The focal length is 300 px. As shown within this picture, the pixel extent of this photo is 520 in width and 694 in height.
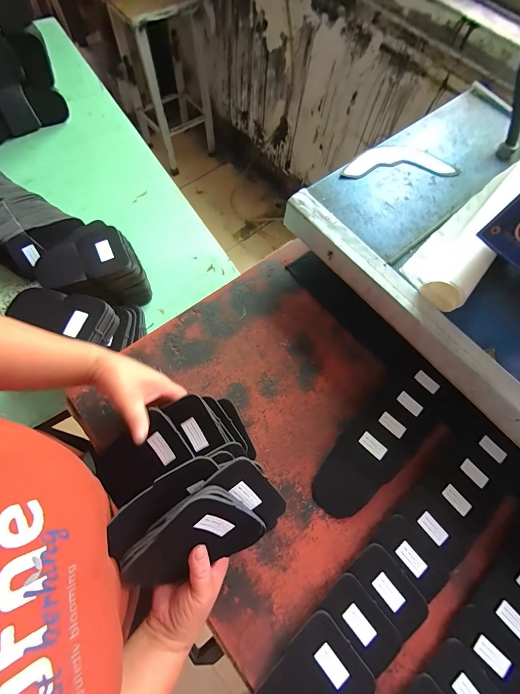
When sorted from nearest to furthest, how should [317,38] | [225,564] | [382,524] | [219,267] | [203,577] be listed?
[203,577]
[225,564]
[382,524]
[219,267]
[317,38]

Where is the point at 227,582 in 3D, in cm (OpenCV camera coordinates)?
(-4.2, 30.6, 38.9)

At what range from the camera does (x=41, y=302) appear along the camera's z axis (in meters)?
0.46

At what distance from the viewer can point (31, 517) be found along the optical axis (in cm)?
20.0

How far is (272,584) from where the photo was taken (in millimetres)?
390

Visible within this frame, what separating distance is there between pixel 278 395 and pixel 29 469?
12.93 inches

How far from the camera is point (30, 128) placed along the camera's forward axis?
749 millimetres

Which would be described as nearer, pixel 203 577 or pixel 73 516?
pixel 73 516

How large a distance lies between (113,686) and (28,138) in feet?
3.42

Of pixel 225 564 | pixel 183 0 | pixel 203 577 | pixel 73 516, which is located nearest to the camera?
pixel 73 516

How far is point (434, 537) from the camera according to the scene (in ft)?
1.34

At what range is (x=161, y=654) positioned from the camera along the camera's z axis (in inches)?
11.82

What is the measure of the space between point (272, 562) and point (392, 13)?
1.38 m

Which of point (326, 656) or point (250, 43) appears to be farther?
point (250, 43)

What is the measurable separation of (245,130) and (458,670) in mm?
2011

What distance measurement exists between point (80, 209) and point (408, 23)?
1.03 metres

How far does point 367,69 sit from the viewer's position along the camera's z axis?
1.01m

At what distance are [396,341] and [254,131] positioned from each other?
1.49 m

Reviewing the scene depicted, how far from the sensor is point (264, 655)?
36.3cm

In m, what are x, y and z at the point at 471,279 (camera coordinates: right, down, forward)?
(0.274, -0.088, 0.389)

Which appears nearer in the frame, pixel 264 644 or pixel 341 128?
pixel 264 644

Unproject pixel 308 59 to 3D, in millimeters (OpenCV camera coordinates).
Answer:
(185, -1096, 1143)

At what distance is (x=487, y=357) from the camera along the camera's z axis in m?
0.38
